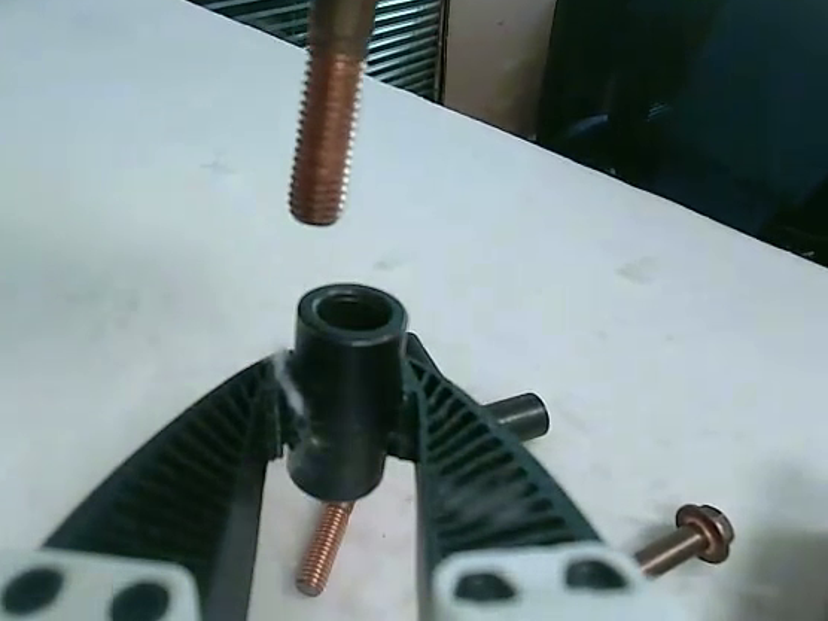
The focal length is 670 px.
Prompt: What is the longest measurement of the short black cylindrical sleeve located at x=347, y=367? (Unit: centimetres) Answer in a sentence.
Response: The length of the short black cylindrical sleeve located at x=347, y=367 is about 4.1 cm.

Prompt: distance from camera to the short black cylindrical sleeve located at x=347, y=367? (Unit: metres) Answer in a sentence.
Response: Seen from the camera, the short black cylindrical sleeve located at x=347, y=367 lies at a depth of 0.112 m.

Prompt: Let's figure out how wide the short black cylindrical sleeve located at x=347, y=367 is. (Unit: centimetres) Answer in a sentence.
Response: The true width of the short black cylindrical sleeve located at x=347, y=367 is 2.1 cm.

